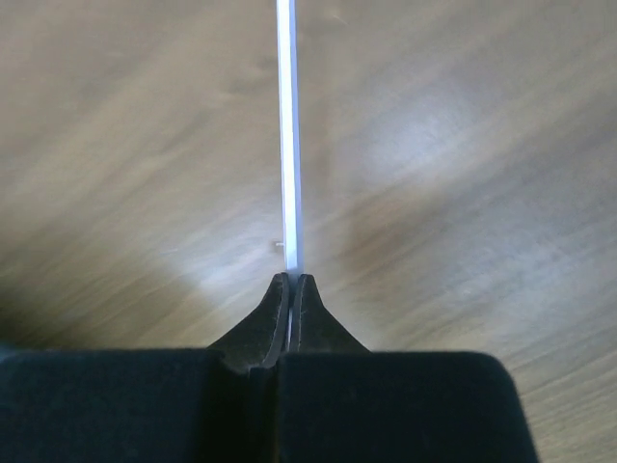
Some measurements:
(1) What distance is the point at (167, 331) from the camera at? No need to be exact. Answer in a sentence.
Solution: The estimated depth of the point at (167, 331) from the camera is 0.23 m.
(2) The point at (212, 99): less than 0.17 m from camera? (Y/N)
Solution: N.
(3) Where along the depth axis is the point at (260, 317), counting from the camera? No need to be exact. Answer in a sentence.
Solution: From the viewpoint of this photo, the point at (260, 317) is 0.10 m away.
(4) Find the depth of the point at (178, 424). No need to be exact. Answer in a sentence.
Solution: The camera is separated from the point at (178, 424) by 0.03 m.
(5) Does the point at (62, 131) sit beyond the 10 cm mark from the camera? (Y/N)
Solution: Y.
